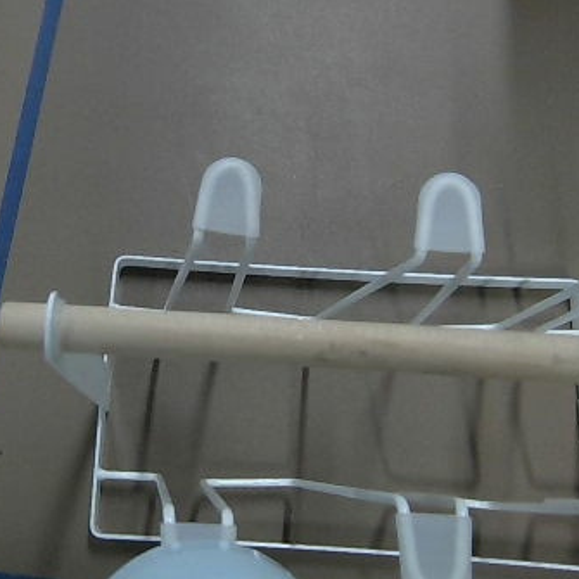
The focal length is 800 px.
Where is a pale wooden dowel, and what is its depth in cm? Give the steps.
Pixel: (507, 355)
Endpoints: (390, 369), (393, 326)
Size in pixels = √((393 - 390)² + (369 - 326)²) = 43 px
True size ≈ 1.2 cm
Depth = focal length × true size / size in pixels = 800 × 1.2 / 43 = 22.3 cm
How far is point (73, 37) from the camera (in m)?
0.447
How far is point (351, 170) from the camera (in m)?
0.419
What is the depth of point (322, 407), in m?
0.383
